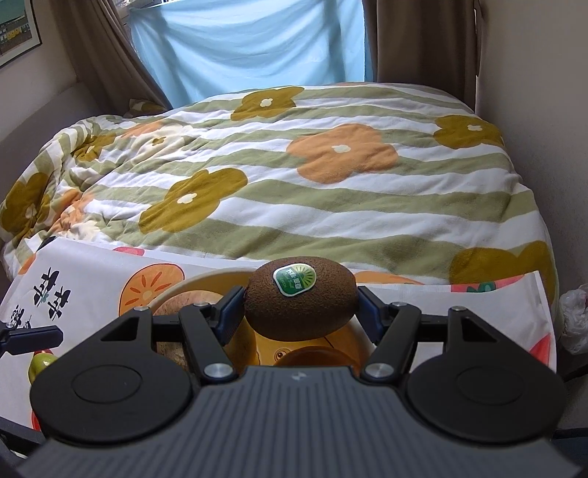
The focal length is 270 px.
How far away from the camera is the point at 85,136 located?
97.2 cm

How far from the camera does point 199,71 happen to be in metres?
1.290

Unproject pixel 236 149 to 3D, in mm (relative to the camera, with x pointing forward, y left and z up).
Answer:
(767, 178, 224)

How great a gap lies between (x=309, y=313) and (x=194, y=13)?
5.147 feet

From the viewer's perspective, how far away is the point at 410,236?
1.471 feet

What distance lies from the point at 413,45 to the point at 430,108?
1.311 feet

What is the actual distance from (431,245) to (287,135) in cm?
52.3

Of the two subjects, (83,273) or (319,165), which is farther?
(319,165)

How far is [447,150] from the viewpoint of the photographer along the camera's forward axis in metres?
0.607

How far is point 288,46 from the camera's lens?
115.8 centimetres

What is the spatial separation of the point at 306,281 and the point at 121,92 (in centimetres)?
186.4

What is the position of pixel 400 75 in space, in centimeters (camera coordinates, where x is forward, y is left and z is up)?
(103.6, -46.1, 67.4)

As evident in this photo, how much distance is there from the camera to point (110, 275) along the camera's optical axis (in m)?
0.268

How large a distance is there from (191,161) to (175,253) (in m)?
0.395

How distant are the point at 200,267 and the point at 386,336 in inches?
8.80

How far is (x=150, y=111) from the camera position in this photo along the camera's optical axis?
135.9 centimetres

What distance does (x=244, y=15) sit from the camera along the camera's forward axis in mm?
1047

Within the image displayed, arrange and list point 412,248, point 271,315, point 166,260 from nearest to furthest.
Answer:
1. point 271,315
2. point 166,260
3. point 412,248

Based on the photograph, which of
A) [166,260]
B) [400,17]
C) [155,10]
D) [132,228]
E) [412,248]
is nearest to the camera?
[166,260]

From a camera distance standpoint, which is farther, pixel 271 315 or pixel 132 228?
pixel 132 228

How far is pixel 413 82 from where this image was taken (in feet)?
3.407

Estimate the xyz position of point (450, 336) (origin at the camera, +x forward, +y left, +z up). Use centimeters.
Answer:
(6.9, -4.6, -3.3)
